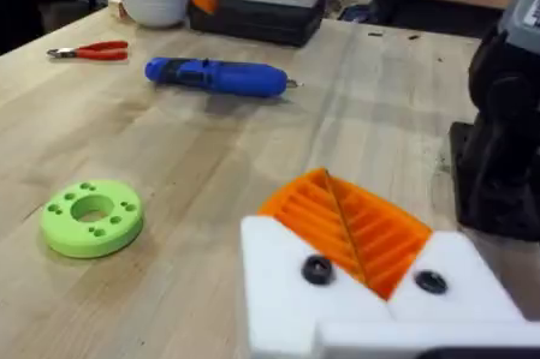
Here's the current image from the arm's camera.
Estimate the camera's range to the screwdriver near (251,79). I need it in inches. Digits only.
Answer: 23.5
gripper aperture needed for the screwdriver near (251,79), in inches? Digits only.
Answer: 1.6
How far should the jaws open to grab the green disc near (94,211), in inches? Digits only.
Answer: 3.4
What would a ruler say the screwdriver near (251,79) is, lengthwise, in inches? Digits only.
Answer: 9.0
